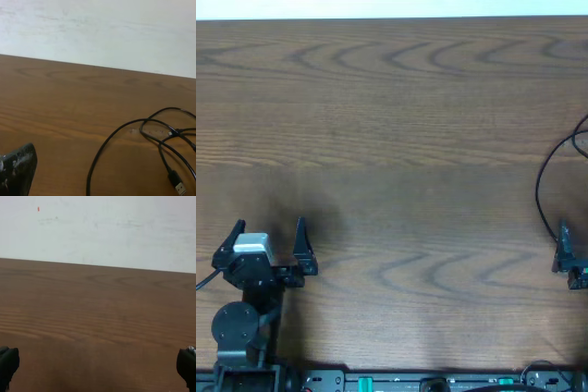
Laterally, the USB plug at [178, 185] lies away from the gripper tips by 8 cm right.
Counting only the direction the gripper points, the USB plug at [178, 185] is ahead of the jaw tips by 11 cm.
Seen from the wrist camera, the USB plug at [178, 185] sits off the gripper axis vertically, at 15 cm down.
